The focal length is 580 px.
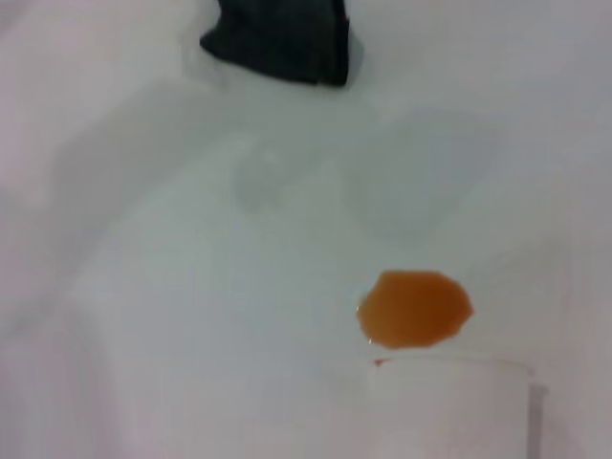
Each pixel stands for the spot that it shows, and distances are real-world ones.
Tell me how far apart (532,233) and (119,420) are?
0.25 m

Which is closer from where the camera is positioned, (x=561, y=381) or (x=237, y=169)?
(x=561, y=381)

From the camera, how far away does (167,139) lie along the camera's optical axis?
40.0cm

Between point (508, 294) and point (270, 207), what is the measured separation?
0.15 meters

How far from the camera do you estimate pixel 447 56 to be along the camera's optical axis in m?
0.41

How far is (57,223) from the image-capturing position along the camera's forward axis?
1.234 ft

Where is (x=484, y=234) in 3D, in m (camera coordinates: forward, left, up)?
(0.335, -0.099, -0.002)

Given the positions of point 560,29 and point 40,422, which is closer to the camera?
point 40,422

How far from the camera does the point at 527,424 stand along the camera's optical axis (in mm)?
282

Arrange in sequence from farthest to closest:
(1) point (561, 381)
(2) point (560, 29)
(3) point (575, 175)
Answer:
(2) point (560, 29) > (3) point (575, 175) > (1) point (561, 381)

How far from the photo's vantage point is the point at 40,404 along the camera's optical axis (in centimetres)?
31.8

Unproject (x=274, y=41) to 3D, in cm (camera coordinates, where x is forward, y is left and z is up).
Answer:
(40.2, 2.6, 13.1)

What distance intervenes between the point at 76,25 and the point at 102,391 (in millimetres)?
304

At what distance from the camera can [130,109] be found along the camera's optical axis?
1.368 ft

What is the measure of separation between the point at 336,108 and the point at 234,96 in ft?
0.24

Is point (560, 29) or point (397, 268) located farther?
point (560, 29)

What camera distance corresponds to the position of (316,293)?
0.33 meters

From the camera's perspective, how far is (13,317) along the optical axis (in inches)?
13.63

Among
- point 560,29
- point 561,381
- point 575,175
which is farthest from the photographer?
point 560,29

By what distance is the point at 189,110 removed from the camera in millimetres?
410

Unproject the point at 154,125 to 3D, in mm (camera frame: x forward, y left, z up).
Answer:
(407, 111, 74)

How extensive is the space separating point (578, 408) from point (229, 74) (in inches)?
12.14

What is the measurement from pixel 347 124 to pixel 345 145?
0.02 m
